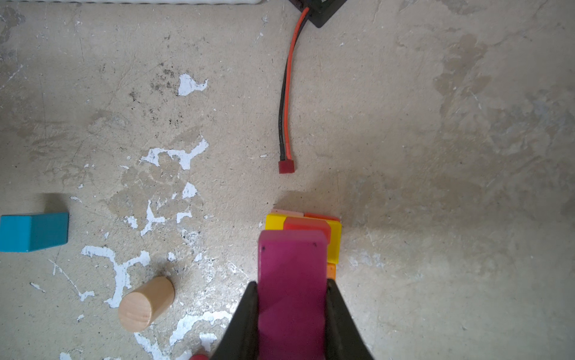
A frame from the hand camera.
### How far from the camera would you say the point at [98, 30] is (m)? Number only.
0.213

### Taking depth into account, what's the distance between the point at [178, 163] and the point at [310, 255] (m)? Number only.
0.167

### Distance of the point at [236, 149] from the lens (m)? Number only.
0.193

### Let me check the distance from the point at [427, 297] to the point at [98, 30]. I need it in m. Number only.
0.400

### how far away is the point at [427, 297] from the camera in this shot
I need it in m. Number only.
0.172

